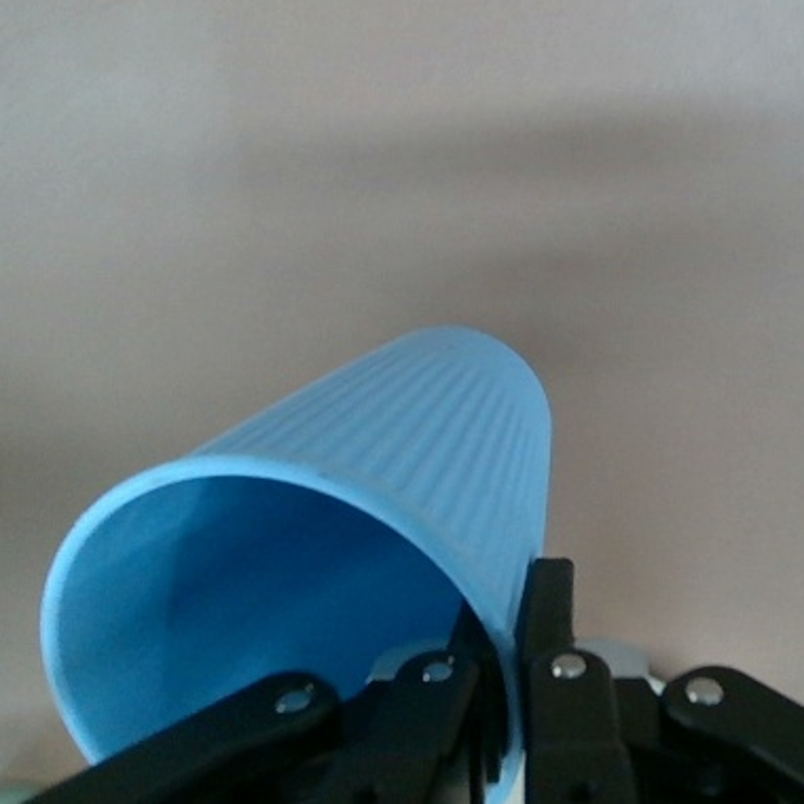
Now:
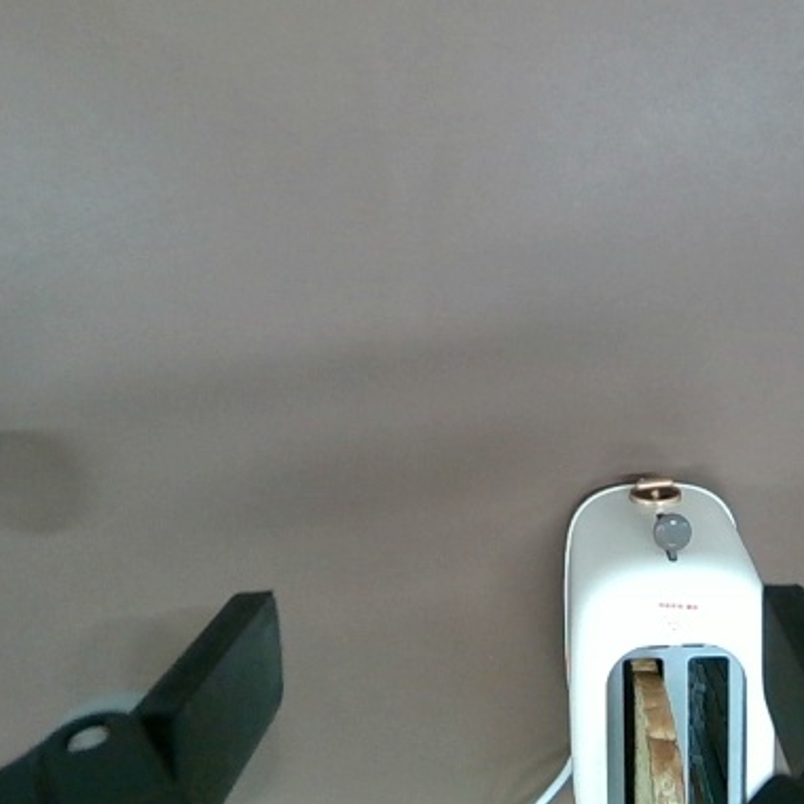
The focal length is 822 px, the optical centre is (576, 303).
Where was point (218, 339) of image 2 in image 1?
[54, 416]
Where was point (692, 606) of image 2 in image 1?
out of view
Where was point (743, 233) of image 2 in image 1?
[749, 360]
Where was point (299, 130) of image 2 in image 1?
[136, 159]
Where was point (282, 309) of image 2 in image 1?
[127, 390]
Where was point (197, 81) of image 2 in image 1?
[3, 81]
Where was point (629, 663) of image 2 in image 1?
out of view
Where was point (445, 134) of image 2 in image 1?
[329, 181]
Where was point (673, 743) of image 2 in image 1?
out of view
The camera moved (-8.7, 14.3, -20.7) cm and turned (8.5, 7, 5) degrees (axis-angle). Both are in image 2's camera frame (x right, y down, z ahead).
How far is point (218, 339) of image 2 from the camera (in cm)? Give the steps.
In image 1: (54, 416)
Lens distortion: small
Corrected for the turn = (54, 416) rotated by (-8.5, -7, -5) degrees = (-105, 618)
Shift in x = -105 - 218 = -323 px
Pixels from centre = -105 - 576 = -681 px
Depth = (focal length × move right - pixels from centre × move ahead) / shift = (822 × (-8.7) - (-681) × (-20.7)) / (-323) = (-7151.4 - 14096.7) / (-323) = -21248.1 / (-323) = 65.8 cm
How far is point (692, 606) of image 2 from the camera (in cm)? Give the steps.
In image 1: out of view, so can't triangulate
Estimated depth ≈ 50.7 cm
